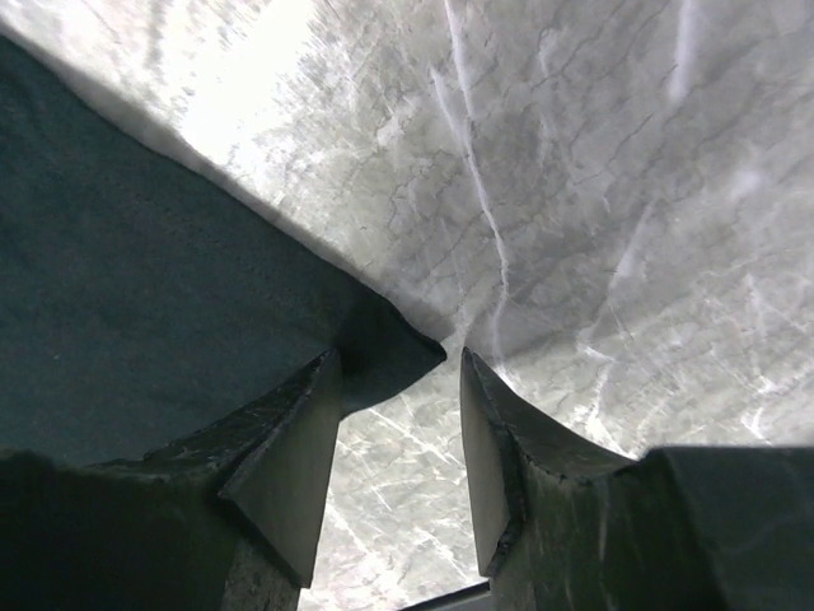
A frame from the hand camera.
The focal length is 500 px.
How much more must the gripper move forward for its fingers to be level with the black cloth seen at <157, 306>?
1.2cm
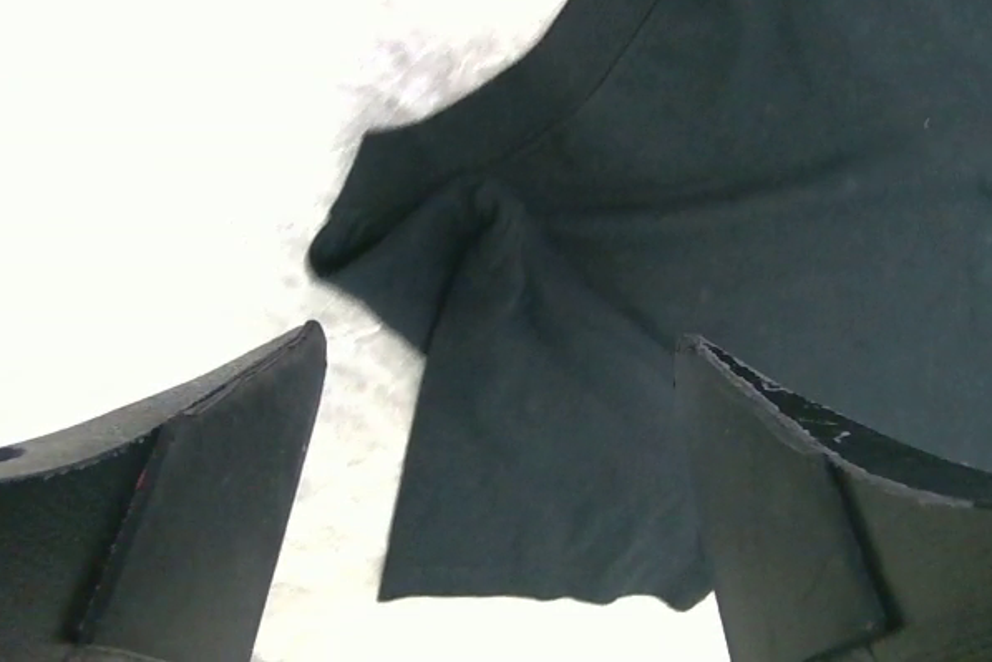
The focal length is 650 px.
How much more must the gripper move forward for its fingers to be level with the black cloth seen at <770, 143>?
12.6cm
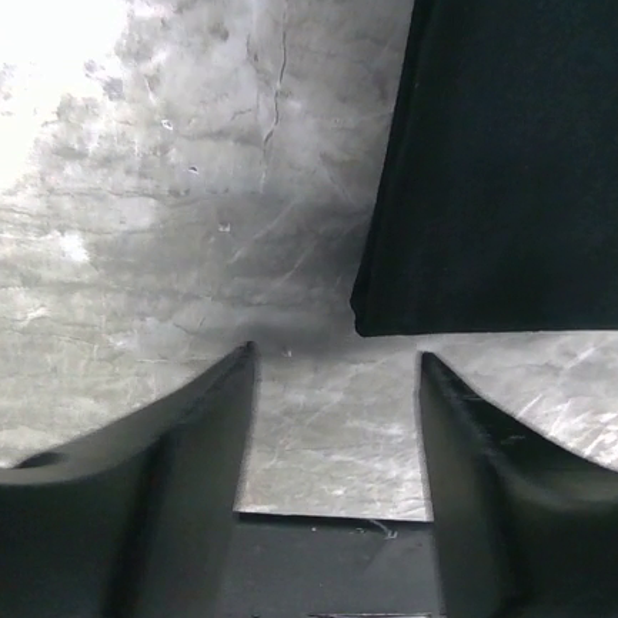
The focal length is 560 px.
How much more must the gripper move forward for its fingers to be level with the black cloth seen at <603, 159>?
2.7cm
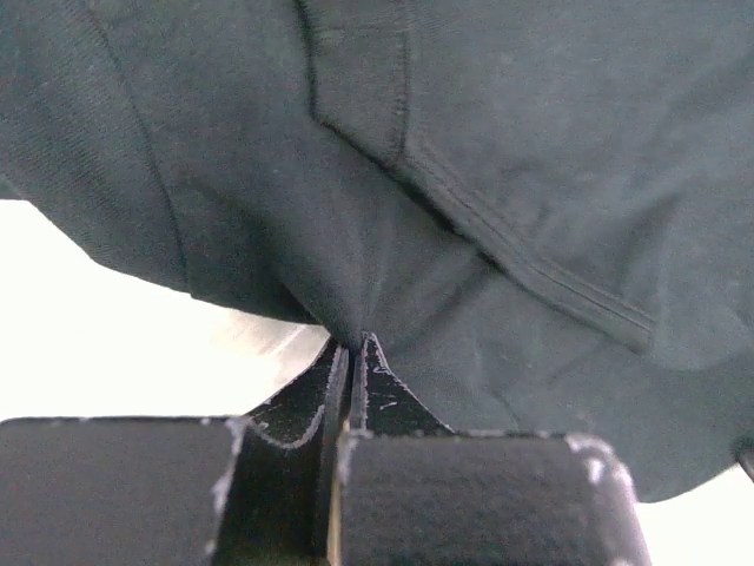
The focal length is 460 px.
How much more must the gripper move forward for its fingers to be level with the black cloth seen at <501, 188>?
5.1cm
